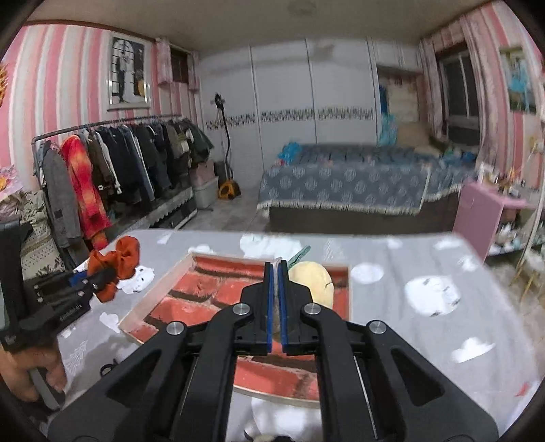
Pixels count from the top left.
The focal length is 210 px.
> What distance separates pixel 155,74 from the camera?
2042 mm.
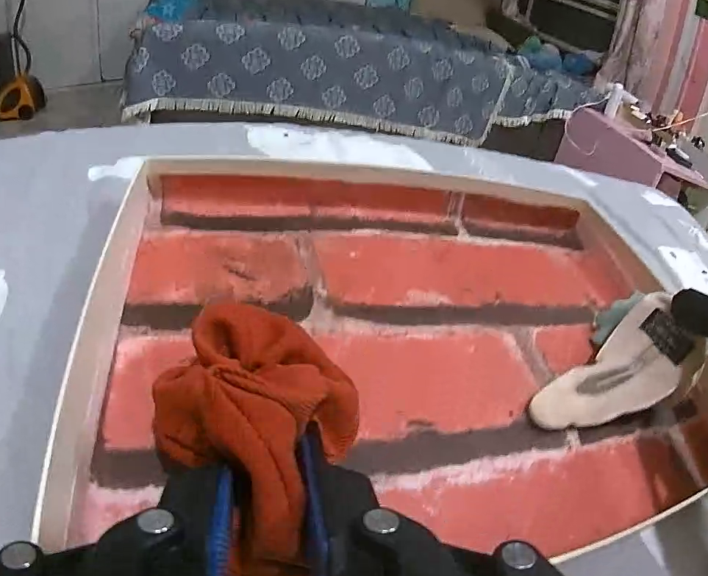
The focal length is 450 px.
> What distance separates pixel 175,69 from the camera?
1128 mm.
